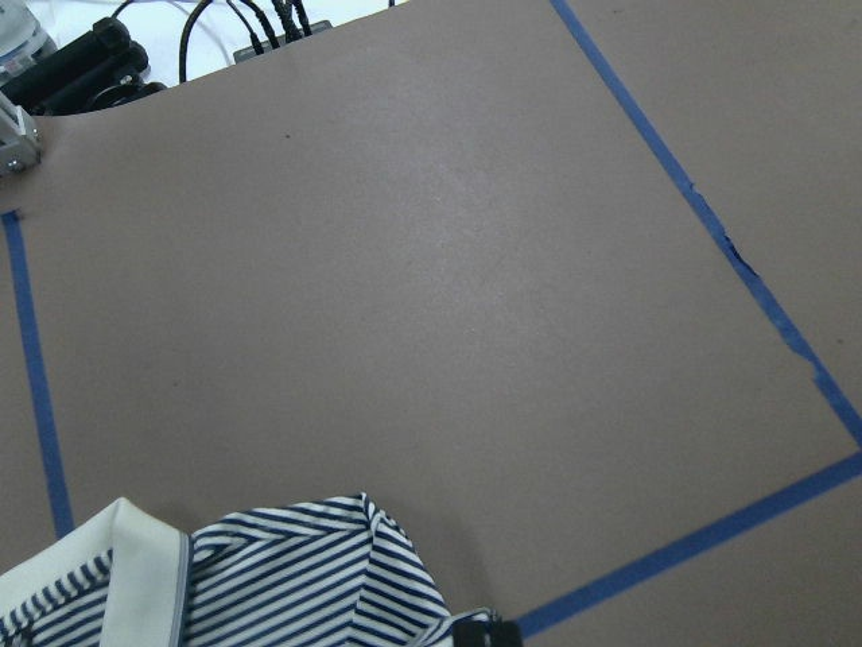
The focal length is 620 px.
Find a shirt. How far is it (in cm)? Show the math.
Pixel: (327, 572)
Endpoints: (11, 570), (426, 570)
Size in pixels = 426 − 11 = 415 px
Real size ≈ 20.9 cm
Distance from the camera = focal length × real size / size in pixels = 620 × 20.9 / 415 = 31.2 cm
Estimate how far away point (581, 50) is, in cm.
43.1
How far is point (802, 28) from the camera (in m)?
0.43
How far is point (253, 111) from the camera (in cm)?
42.7
